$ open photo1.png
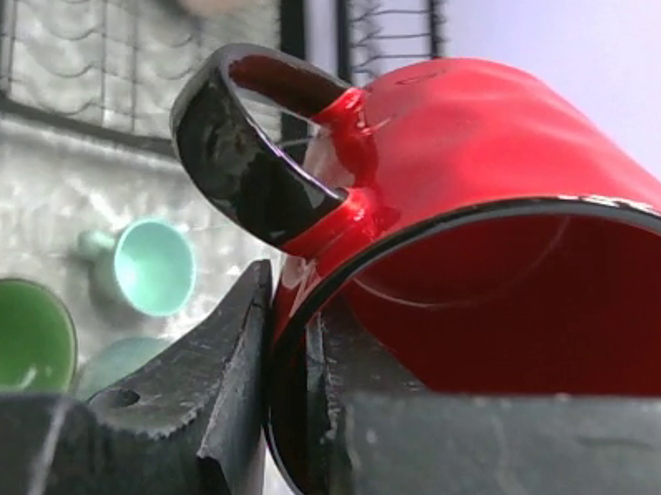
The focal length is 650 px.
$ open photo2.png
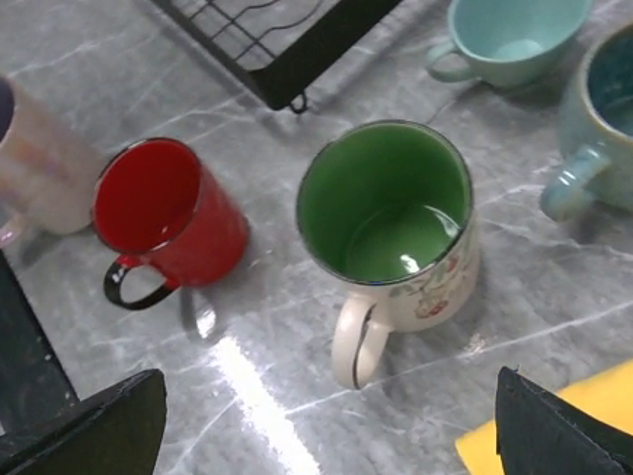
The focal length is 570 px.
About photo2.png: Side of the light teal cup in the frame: right.
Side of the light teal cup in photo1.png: left.
